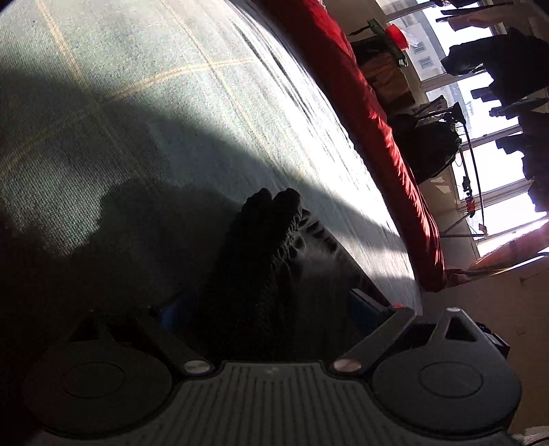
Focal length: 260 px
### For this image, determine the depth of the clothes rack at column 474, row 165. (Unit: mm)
1661 mm

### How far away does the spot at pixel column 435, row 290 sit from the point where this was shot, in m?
1.198 m

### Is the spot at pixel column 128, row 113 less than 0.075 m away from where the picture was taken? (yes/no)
no

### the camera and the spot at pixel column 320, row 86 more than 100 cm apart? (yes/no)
no

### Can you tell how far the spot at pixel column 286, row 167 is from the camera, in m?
0.268 m

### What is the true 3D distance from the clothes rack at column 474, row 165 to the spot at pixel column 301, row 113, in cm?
218.8 cm

